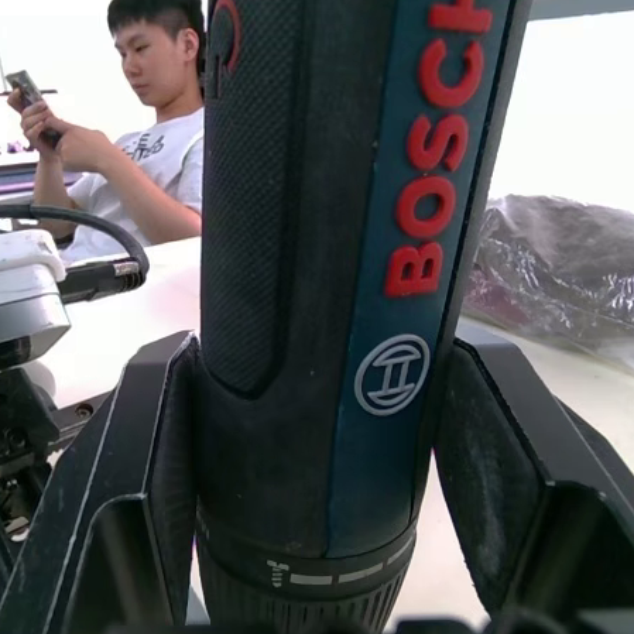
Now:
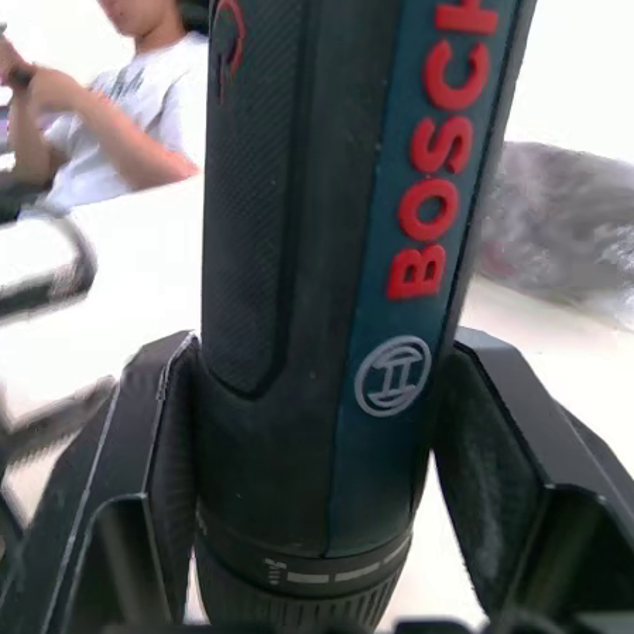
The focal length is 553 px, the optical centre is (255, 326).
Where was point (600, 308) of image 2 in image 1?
[613, 355]
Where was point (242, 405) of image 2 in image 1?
on the gripper
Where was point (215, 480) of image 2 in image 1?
on the gripper
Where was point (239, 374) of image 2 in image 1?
on the gripper
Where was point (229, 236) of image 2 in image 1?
on the gripper
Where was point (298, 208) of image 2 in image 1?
on the gripper
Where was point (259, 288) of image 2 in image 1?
on the gripper
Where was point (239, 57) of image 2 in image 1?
on the gripper
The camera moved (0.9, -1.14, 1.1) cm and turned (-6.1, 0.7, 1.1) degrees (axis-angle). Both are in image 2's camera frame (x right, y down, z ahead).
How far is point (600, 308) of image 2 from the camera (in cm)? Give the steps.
Same point in image 1: (613, 355)
Lens distortion: too large to triangulate
Depth by eye ≈ 36.1 cm
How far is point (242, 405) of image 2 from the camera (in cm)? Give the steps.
Same point in image 1: it moves with the camera, so can't triangulate
Depth by eye ≈ 7.2 cm
